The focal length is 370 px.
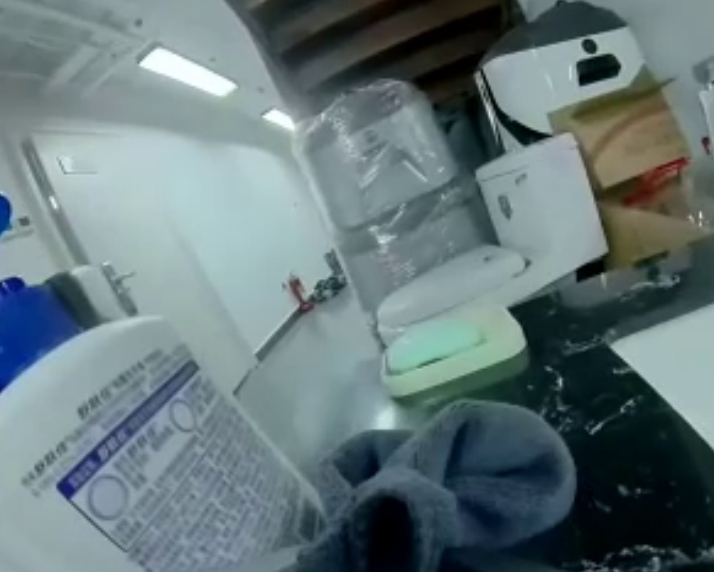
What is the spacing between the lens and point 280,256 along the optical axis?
14.058 ft

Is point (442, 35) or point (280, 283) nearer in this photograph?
point (442, 35)

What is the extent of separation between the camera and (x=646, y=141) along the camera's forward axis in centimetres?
79.8

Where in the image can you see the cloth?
(435, 479)

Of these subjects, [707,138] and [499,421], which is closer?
[499,421]

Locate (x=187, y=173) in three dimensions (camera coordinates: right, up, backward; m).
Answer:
(-1.459, 1.005, -3.118)

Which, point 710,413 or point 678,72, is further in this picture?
point 678,72

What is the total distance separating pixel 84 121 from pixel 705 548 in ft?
10.039

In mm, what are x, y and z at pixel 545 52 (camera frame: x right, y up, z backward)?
(561, 751, -1008)

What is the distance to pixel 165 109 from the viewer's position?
3127 mm

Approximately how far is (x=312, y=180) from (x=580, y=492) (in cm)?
136.5

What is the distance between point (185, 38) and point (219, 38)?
0.937 ft

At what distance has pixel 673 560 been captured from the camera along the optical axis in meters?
0.078

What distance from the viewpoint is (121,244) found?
2.093 meters

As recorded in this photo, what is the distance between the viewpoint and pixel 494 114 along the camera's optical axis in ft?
4.214

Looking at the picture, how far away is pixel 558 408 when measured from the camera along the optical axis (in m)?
0.186

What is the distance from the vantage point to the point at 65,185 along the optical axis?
1826 mm

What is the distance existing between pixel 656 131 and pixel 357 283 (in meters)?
1.073
